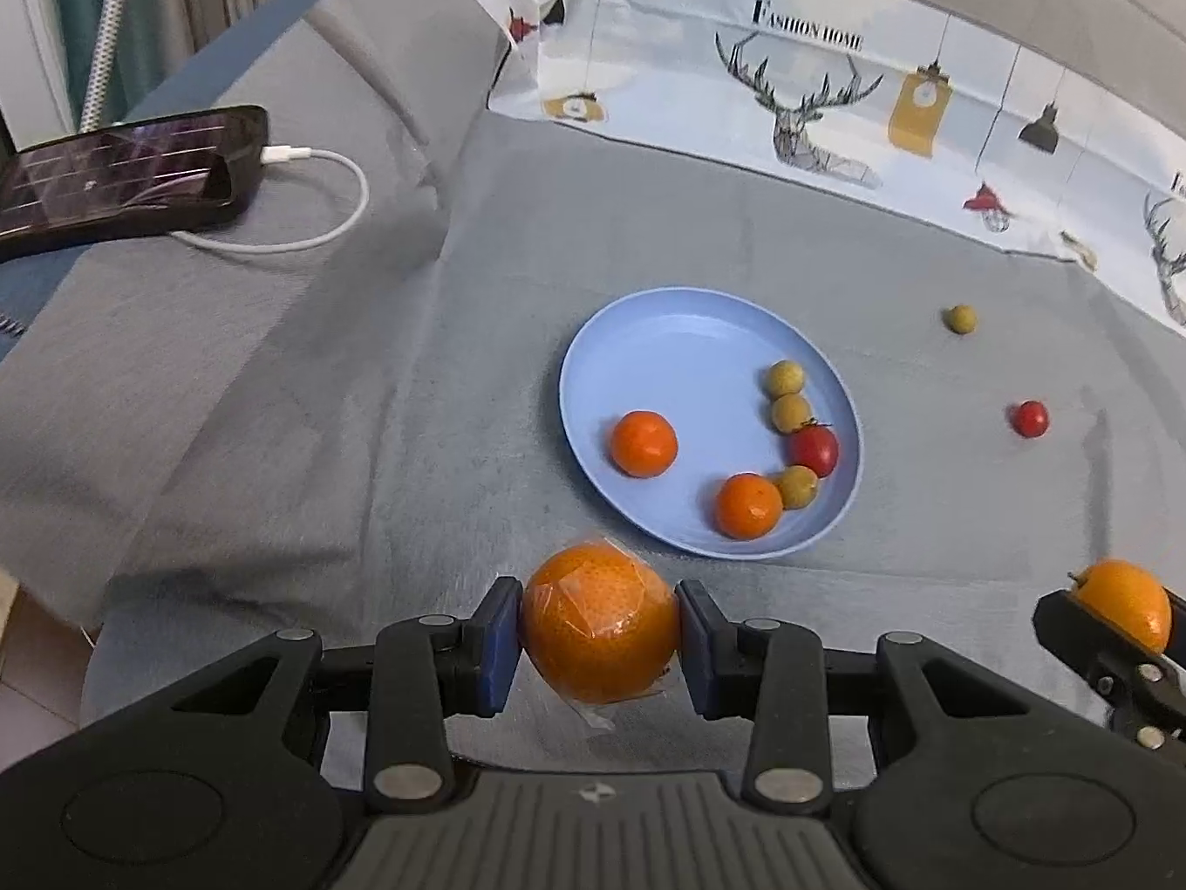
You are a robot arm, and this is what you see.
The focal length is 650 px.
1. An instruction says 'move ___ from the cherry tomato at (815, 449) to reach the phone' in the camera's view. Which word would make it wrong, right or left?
right
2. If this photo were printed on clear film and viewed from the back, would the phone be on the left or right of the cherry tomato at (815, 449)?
right
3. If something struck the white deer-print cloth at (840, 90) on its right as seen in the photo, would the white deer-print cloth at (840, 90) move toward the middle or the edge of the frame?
the middle
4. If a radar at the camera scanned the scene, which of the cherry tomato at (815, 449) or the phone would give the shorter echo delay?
the phone
